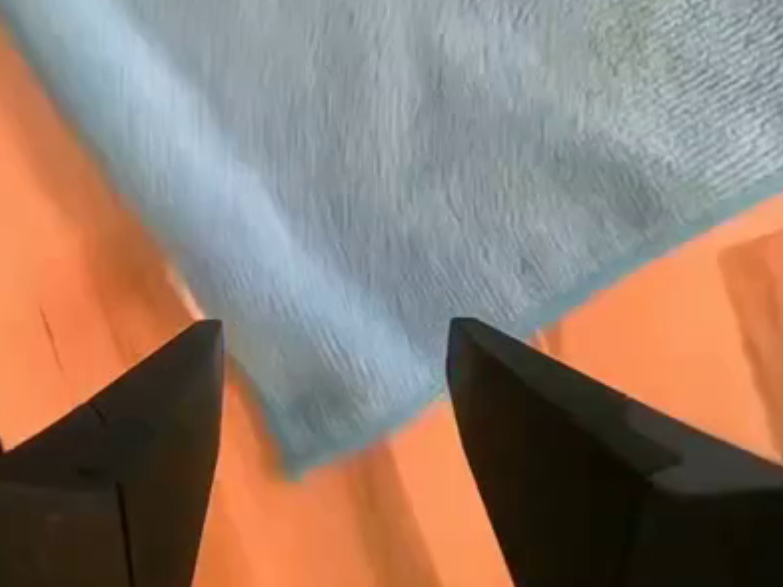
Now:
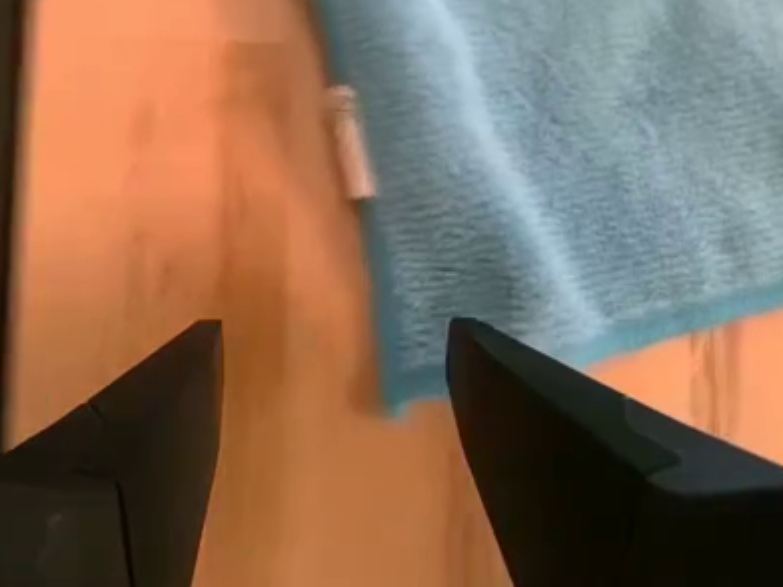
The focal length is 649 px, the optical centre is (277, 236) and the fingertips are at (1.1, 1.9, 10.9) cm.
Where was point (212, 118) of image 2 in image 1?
[93, 302]
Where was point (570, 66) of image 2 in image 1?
[351, 170]
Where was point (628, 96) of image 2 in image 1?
[408, 175]
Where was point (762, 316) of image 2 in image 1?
[572, 312]
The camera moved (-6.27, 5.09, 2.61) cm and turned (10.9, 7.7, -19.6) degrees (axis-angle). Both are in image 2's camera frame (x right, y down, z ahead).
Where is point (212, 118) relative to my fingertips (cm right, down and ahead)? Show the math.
In image 1: (93, 302)
Lens distortion: small
Corrected for the turn = (93, 302) rotated by (-10.9, -7.7, 19.6) degrees = (-46, 347)
Disparity in x = -46 − 212 = -258 px
Pixels from centre = -46 − 277 = -323 px
Depth = (focal length × move right − pixels from centre × move ahead) / disparity = (649 × (-6.27) − (-323) × 2.61) / (-258) = (-4069.23 − (-843.03)) / (-258) = -3226.2 / (-258) = 12.5 cm
Right of the camera = (x − centre x) × depth / focal length = (212 − 277) × 12.5 / 649 = -1.3 cm
Down from the camera = (y − centre y) × depth / focal length = (118 − 236) × 12.5 / 649 = -2.3 cm
From the fingertips = (right, down, depth) − fingertips = (-1.3, -2.3, 12.5) − (1.1, 1.9, 10.9) = (-2.4, -4.2, 1.6) cm
Between the fingers? no
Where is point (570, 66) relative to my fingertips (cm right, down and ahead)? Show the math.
In image 1: (351, 170)
Lens distortion: small
Corrected for the turn = (351, 170) rotated by (-10.9, -7.7, 19.6) degrees = (262, 305)
Disparity in x = 262 − 570 = -308 px
Pixels from centre = 262 − 277 = -15 px
Depth = (focal length × move right − pixels from centre × move ahead) / disparity = (649 × (-6.27) − (-15) × 2.61) / (-308) = (-4069.23 − (-39.15)) / (-308) = -4030.08 / (-308) = 13.1 cm
Right of the camera = (x − centre x) × depth / focal length = (570 − 277) × 13.1 / 649 = 5.9 cm
Down from the camera = (y − centre y) × depth / focal length = (66 − 236) × 13.1 / 649 = -3.4 cm
From the fingertips = (right, down, depth) − fingertips = (5.9, -3.4, 13.1) − (1.1, 1.9, 10.9) = (4.8, -5.3, 2.2) cm
Between the fingers? no
